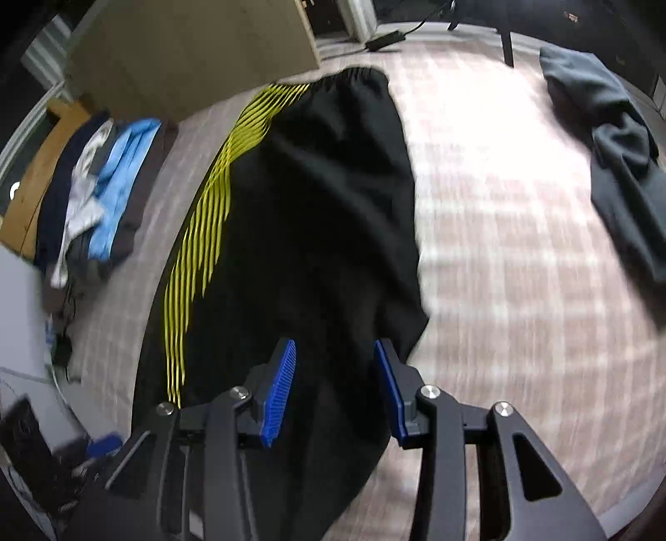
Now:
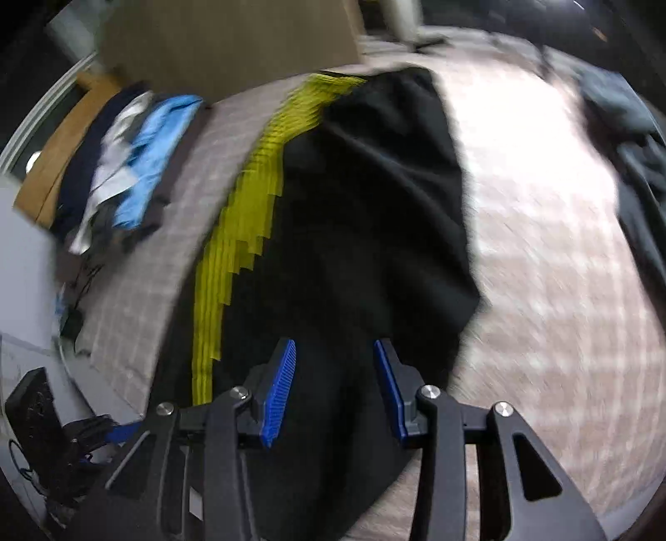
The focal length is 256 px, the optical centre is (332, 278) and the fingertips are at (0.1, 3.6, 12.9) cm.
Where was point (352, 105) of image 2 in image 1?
[298, 114]
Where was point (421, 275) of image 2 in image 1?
[372, 286]
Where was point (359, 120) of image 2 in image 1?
[306, 131]
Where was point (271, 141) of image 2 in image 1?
[222, 161]
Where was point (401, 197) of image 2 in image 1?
[348, 209]
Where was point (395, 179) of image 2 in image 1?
[341, 191]
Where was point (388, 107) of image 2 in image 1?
[334, 113]
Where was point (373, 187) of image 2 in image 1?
[316, 202]
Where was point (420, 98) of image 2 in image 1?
[366, 100]
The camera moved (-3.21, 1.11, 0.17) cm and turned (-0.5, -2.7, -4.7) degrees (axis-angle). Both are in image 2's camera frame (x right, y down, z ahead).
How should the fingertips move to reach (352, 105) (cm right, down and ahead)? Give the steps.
Same point in image 1: (298, 114)
Lens distortion: too large to triangulate
Depth ≈ 21.5 cm
Right of the camera ≈ 2.0 cm
Down from the camera ≈ -17.5 cm
From the fingertips = (right, down, depth) - fingertips = (2.0, -17.5, 21.5) - (0.1, 3.6, 12.9) = (1.9, -21.1, 8.6) cm
Between the fingers? no
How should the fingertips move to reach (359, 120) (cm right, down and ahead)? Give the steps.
Same point in image 1: (306, 131)
Lens distortion: too large to triangulate
Depth ≈ 21.1 cm
Right of the camera ≈ 2.6 cm
Down from the camera ≈ -15.1 cm
From the fingertips = (right, down, depth) - fingertips = (2.6, -15.1, 21.1) - (0.1, 3.6, 12.9) = (2.5, -18.7, 8.2) cm
Between the fingers? no
